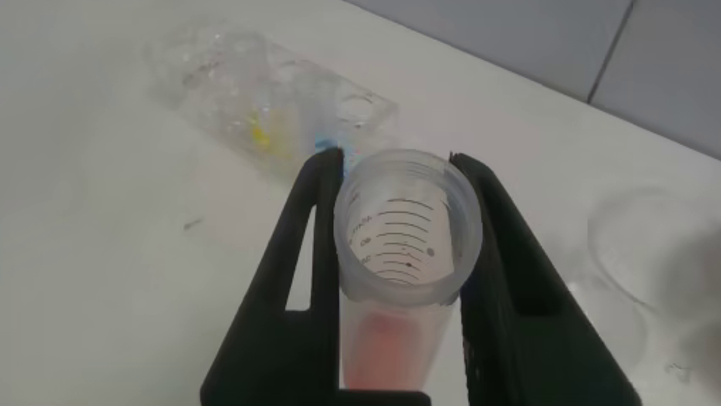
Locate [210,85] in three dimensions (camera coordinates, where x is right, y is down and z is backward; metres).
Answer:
(-0.163, -0.128, -0.497)

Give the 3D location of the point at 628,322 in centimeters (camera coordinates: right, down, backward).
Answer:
(18.8, 8.4, -32.6)

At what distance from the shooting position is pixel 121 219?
40.3cm

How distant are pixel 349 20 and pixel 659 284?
43.0 centimetres

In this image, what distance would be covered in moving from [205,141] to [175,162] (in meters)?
0.04

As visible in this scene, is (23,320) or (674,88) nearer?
(23,320)

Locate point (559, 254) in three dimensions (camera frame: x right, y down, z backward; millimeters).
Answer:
(155, 40, -360)

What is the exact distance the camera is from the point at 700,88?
1.242 ft

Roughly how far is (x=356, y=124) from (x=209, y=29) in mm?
330

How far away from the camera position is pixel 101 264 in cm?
37.6

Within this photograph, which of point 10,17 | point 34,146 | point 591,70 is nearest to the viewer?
point 591,70

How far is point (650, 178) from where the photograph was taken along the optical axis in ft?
1.31

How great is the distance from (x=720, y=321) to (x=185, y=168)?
0.45 metres

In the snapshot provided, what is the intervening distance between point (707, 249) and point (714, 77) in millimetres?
138

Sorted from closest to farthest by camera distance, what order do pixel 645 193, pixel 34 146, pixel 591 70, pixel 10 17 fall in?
1. pixel 645 193
2. pixel 591 70
3. pixel 34 146
4. pixel 10 17

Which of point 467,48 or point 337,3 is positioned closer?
point 467,48

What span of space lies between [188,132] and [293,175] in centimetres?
12.9

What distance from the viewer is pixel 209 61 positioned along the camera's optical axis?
0.53 m

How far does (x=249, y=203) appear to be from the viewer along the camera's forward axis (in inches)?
15.93

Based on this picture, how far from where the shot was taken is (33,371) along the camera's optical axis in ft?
1.07

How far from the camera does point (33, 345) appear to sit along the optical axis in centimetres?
33.7

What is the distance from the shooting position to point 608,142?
42.5 cm

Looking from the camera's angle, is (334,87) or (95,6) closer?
(334,87)
